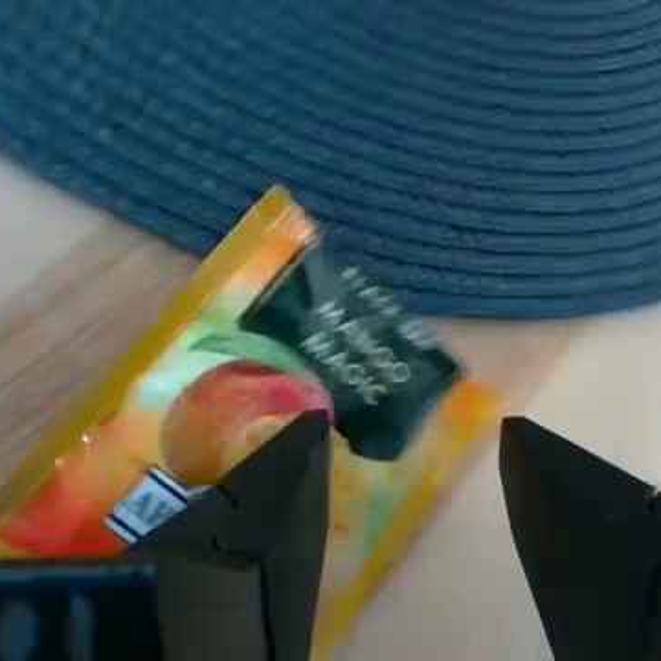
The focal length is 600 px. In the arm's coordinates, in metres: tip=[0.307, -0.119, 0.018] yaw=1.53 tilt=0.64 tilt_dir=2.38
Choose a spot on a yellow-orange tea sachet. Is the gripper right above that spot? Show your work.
Yellow-orange tea sachet: at (257, 390)
Going straight down, the gripper lands at: (395, 437)
Gap right in the picture ≈ -0.028 m
Gap up in the picture ≈ 0.009 m
Picture right, in the arm's axes = (cos(yaw), sin(yaw)) = (cos(1.53), sin(1.53)) = (0.041, 0.999)
Picture up, in the arm's axes = (-sin(yaw), cos(yaw)) = (-0.999, 0.041)
Move = gap right × picture right + gap up × picture up = -0.028 × (0.041, 0.999) + 0.009 × (-0.999, 0.041) = (-0.010, -0.028) m
New position = tip + move = (0.307, -0.119) + (-0.010, -0.028) = (0.297, -0.147) m
Distance to move = √((-0.010)² + (-0.028)²) = 0.030 m
Lined up (within 0.02 m)? 0.030 ≥ 0.02, so no
